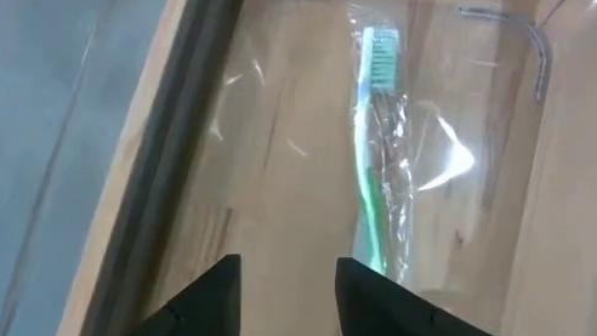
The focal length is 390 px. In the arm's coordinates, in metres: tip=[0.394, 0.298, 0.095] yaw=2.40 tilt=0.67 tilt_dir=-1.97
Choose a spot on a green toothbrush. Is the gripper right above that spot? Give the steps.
Green toothbrush: pixel (371, 172)
Going straight down, the gripper lands at: (324, 297)
Error right in the picture ≈ 0.026 m
Error up in the picture ≈ 0.056 m
Picture right, in the arm's axes = (cos(yaw), sin(yaw)) = (cos(2.40), sin(2.40)) = (-0.737, 0.675)
Picture up, in the arm's axes = (-sin(yaw), cos(yaw)) = (-0.675, -0.737)
Move = error right × picture right + error up × picture up = 0.026 × (-0.737, 0.675) + 0.056 × (-0.675, -0.737) = (-0.057, -0.024) m
Goal = tip + move = (0.394, 0.298) + (-0.057, -0.024) = (0.337, 0.274) m
Distance to move = √((-0.057)² + (-0.024)²) = 0.062 m
Lined up (within 0.02 m)? 0.062 ≥ 0.02, so no
